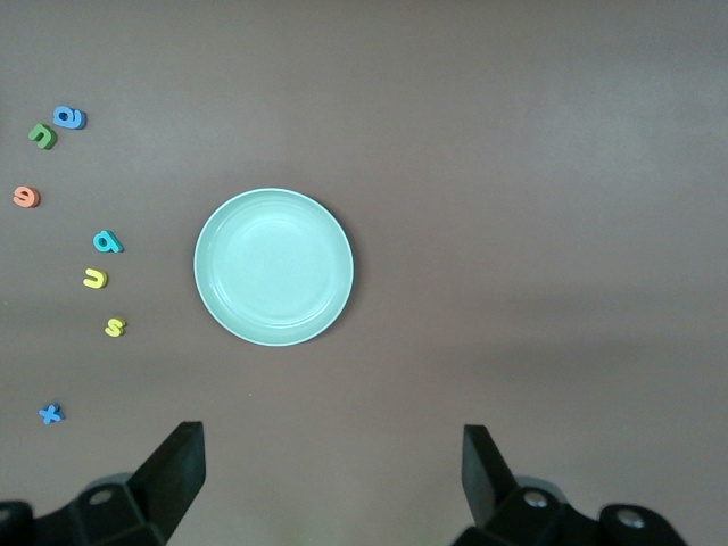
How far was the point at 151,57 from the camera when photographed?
0.529 meters

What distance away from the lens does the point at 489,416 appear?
0.604 meters

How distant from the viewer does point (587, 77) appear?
528 millimetres

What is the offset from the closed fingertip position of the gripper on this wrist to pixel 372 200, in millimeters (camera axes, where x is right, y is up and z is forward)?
(18, 153, 393)

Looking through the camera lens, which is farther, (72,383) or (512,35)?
(72,383)

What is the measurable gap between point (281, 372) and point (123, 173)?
0.327 metres

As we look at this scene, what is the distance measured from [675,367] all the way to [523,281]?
24.4cm

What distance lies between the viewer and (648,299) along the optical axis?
0.574 m

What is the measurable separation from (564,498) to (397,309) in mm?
369

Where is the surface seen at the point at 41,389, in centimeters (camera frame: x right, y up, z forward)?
(-45.2, -16.0, 60.6)

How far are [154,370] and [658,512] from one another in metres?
0.740

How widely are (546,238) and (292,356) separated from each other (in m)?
0.366

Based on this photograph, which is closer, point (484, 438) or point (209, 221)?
point (484, 438)

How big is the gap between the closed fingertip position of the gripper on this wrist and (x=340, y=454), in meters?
0.493

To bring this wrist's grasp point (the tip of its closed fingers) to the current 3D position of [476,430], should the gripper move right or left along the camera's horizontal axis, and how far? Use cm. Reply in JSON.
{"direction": "right", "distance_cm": 4.6}

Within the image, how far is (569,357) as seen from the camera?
589 mm

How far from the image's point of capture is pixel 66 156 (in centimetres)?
55.0

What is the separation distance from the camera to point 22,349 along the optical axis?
1.956 ft

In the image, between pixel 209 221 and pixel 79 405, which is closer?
pixel 209 221

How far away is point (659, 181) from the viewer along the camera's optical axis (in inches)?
21.58

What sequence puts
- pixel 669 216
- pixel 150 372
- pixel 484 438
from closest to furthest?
pixel 484 438
pixel 669 216
pixel 150 372

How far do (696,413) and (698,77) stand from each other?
438 millimetres

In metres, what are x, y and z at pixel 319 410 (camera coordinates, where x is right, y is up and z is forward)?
(-0.066, -0.186, 0.606)

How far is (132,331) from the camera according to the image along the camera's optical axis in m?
0.590

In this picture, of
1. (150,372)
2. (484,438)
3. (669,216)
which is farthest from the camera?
(150,372)

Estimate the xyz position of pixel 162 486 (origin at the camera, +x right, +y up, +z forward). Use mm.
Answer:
(-55, -57, 118)

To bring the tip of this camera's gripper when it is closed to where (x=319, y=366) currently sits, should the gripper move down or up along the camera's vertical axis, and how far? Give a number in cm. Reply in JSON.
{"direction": "down", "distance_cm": 6.5}
